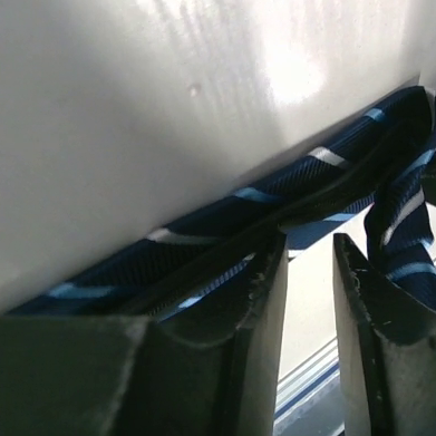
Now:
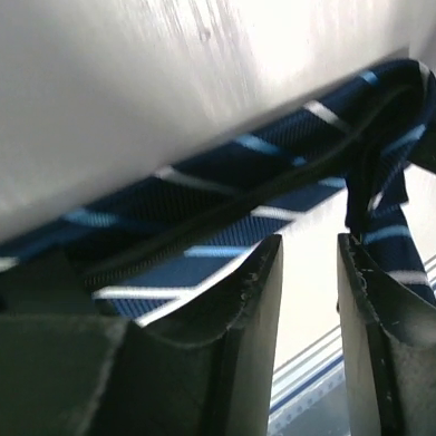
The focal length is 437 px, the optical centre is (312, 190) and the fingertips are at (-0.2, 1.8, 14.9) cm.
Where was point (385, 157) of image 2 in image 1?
[393, 189]
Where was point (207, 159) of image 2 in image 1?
[202, 216]
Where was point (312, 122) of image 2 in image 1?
[318, 167]
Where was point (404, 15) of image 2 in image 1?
[413, 46]
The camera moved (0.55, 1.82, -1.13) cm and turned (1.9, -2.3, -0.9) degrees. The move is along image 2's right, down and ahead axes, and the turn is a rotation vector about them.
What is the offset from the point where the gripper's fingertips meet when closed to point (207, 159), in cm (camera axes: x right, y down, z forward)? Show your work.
Same point in image 1: (202, 216)
Lens distortion: small
Corrected for the turn = (202, 216) rotated by (-1.9, 2.3, 0.9) degrees = (220, 229)
Disparity in y = 229 - 159 = 70 px
Pixels from centre = 229 - 190 = 39 px
Depth = (focal length * move down - pixels from centre * move ahead) / disparity = (437 * 1.82 - 39 * (-1.13)) / 70 = (795.34 - (-44.07)) / 70 = 839.41 / 70 = 12.0 cm
Right of the camera = (x - centre x) * depth / focal length = (207 - 312) * 12.0 / 437 = -2.9 cm
Down from the camera = (y - centre y) * depth / focal length = (159 - 190) * 12.0 / 437 = -0.9 cm
From the fingertips = (right, down, depth) - fingertips = (-2.9, -0.9, 12.0) - (-0.2, 1.8, 14.9) = (-2.7, -2.7, -2.9) cm
Between the fingers? no
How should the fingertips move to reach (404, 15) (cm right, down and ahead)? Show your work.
Same point in image 1: (413, 46)
Lens distortion: small
Corrected for the turn = (413, 46) rotated by (-1.9, 2.3, 0.9) degrees = (433, 62)
Disparity in y = 62 - 15 = 47 px
Pixels from centre = 62 - 190 = -128 px
Depth = (focal length * move down - pixels from centre * move ahead) / disparity = (437 * 1.82 - (-128) * (-1.13)) / 47 = (795.34 - 144.64) / 47 = 650.7 / 47 = 13.8 cm
Right of the camera = (x - centre x) * depth / focal length = (404 - 312) * 13.8 / 437 = 2.9 cm
Down from the camera = (y - centre y) * depth / focal length = (15 - 190) * 13.8 / 437 = -5.5 cm
From the fingertips = (right, down, depth) - fingertips = (2.9, -5.5, 13.8) - (-0.2, 1.8, 14.9) = (3.1, -7.3, -1.1) cm
Between the fingers? no
